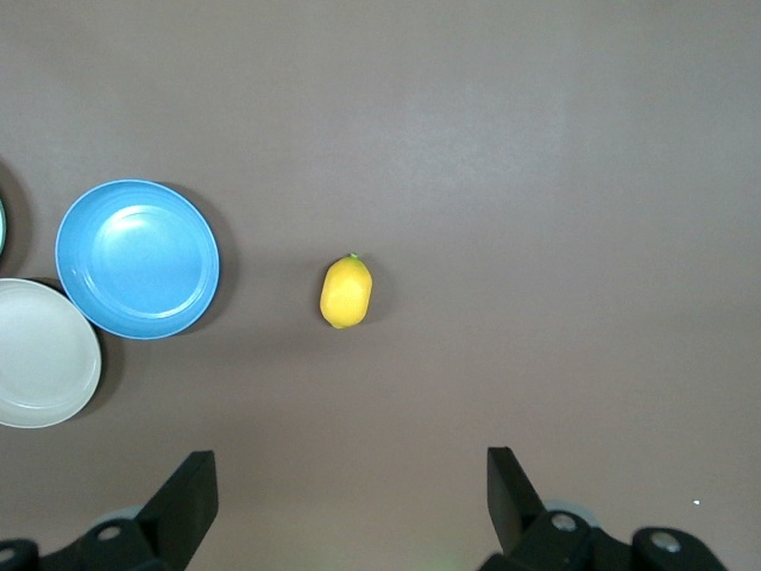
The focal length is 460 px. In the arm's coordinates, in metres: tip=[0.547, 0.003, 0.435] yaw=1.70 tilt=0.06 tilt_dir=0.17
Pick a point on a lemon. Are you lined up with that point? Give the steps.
Lemon: at (346, 293)
Spot straight below the gripper: (369, 282)
Gap right in the picture ≈ -0.025 m
Gap up in the picture ≈ -0.010 m
Picture right, in the arm's axes = (cos(yaw), sin(yaw)) = (cos(1.70), sin(1.70)) = (-0.129, 0.992)
Picture up, in the arm's axes = (-sin(yaw), cos(yaw)) = (-0.992, -0.129)
Move = gap right × picture right + gap up × picture up = -0.025 × (-0.129, 0.992) + (-0.010) × (-0.992, -0.129) = (0.013, -0.024) m
Target = tip + move = (0.547, 0.003) + (0.013, -0.024) = (0.560, -0.021) m
Distance to move = √(0.013² + (-0.024)²) = 0.027 m
Lined up (within 0.02 m)? 0.027 ≥ 0.02, so no
